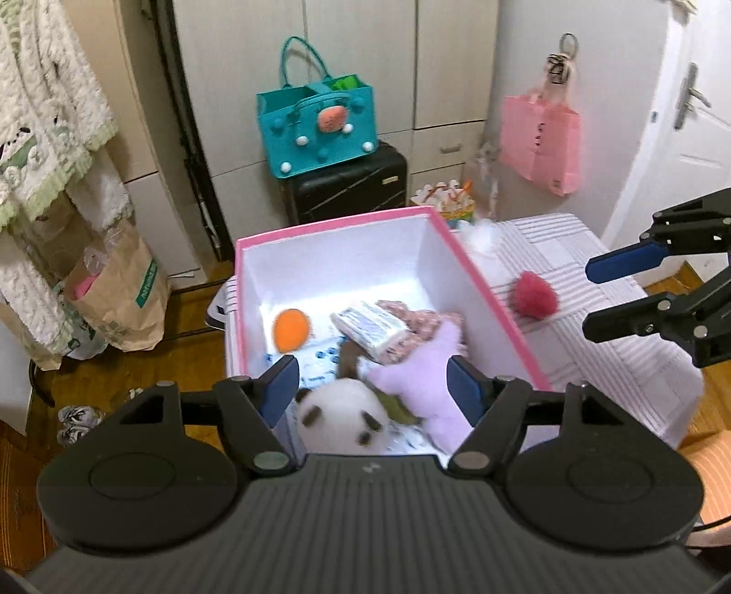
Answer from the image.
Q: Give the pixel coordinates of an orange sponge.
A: 291,330
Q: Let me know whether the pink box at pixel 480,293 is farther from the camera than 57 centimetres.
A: No
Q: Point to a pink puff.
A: 535,299
